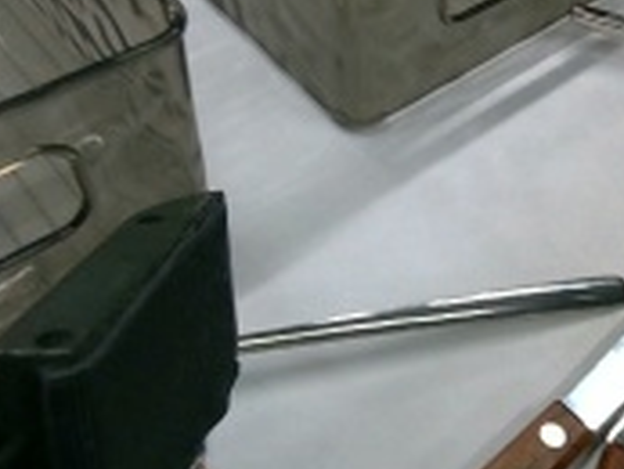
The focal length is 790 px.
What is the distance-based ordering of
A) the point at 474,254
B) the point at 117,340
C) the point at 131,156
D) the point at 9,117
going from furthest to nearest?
the point at 474,254 > the point at 131,156 > the point at 9,117 > the point at 117,340

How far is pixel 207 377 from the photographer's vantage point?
0.10m

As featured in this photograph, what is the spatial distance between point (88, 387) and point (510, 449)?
0.471ft

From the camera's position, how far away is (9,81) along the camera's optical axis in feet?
0.91

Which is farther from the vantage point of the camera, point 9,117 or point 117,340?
point 9,117

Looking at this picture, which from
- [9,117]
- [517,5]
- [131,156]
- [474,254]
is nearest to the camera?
[9,117]

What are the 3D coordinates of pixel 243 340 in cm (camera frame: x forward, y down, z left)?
(21.6, 2.8, 1.7)

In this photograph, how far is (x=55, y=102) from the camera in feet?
0.57

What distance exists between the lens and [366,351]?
8.54 inches

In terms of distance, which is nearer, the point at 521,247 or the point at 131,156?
the point at 131,156

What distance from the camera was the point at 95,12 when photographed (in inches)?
9.38

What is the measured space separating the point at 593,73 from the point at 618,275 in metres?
0.09

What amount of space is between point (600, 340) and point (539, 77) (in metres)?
0.11

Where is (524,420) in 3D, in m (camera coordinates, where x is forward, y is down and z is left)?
(0.203, 0.049, -0.056)

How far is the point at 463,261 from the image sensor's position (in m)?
0.23

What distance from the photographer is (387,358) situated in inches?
8.48

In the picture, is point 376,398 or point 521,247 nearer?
point 376,398

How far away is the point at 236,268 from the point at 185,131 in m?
0.05

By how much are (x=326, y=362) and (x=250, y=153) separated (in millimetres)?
78

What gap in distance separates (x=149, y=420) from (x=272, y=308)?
0.15 metres

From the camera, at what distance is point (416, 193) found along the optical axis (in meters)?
0.25

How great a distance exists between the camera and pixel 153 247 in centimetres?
8.7

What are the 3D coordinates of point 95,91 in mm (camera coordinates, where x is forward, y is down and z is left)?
(178, -31, 46)
